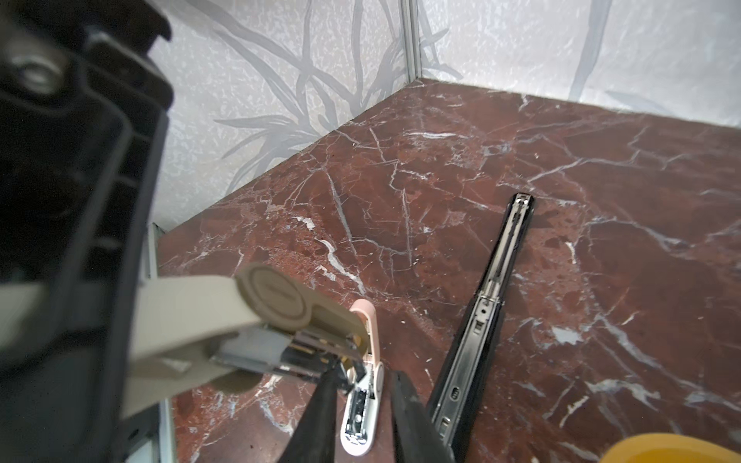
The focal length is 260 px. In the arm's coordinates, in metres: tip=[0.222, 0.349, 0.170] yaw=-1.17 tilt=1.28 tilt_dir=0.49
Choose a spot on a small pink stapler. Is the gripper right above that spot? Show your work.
Small pink stapler: at (362, 416)
Where the gripper would land: (358, 382)
Error right in the picture ≈ -0.036 m
Error up in the picture ≈ 0.024 m, after correcting for the viewing angle (in raw pixels, the point is below the landing spot)
Picture right, in the arm's axes = (cos(yaw), sin(yaw)) = (cos(-1.17), sin(-1.17)) = (0.390, -0.921)
Picture up, in the arm's axes = (-sin(yaw), cos(yaw)) = (0.921, 0.390)
Move = error right × picture right + error up × picture up = -0.036 × (0.390, -0.921) + 0.024 × (0.921, 0.390) = (0.008, 0.043) m
Target = tip + move = (0.222, 0.349) + (0.008, 0.043) = (0.230, 0.392) m
Distance to move = √(0.008² + 0.043²) = 0.044 m
Lined up (within 0.02 m)? 0.044 ≥ 0.02, so no
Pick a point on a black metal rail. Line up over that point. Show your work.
Black metal rail: at (497, 288)
Where the gripper would land: (358, 382)
Error right in the picture ≈ 0.098 m
Error up in the picture ≈ 0.108 m
Picture right, in the arm's axes = (cos(yaw), sin(yaw)) = (cos(-1.17), sin(-1.17)) = (0.390, -0.921)
Picture up, in the arm's axes = (-sin(yaw), cos(yaw)) = (0.921, 0.390)
Move = error right × picture right + error up × picture up = 0.098 × (0.390, -0.921) + 0.108 × (0.921, 0.390) = (0.138, -0.048) m
Target = tip + move = (0.222, 0.349) + (0.138, -0.048) = (0.360, 0.301) m
Distance to move = √(0.138² + (-0.048)²) = 0.146 m
Lined up before moving (within 0.02 m)? 0.146 ≥ 0.02, so no
